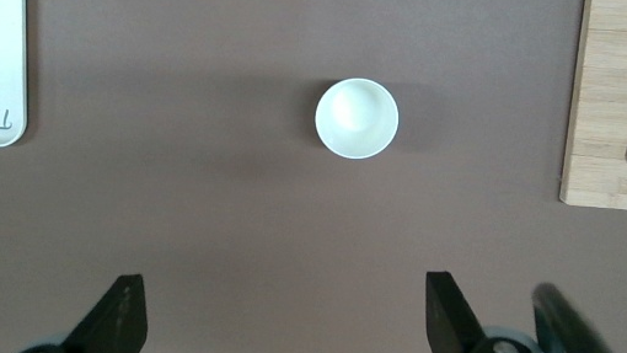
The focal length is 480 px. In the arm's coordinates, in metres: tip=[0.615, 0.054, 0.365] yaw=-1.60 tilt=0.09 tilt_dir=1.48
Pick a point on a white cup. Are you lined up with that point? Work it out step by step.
White cup: pixel (355, 111)
Going straight down, the gripper lands at: (332, 130)
Error right in the picture ~ 0.024 m
Error up in the picture ~ 0.015 m
Picture right, in the arm's axes = (cos(yaw), sin(yaw)) = (cos(-1.60), sin(-1.60)) = (-0.029, -1.000)
Picture up, in the arm's axes = (-sin(yaw), cos(yaw)) = (1.000, -0.029)
Move = error right * picture right + error up * picture up = 0.024 * (-0.029, -1.000) + 0.015 * (1.000, -0.029) = (0.014, -0.024) m
Goal = tip + move = (0.615, 0.054) + (0.014, -0.024) = (0.629, 0.030) m
Length of the move = sqrt(0.014**2 + (-0.024)**2) = 0.028 m
Lined up (within 0.02 m)? 0.028 >= 0.02, so no
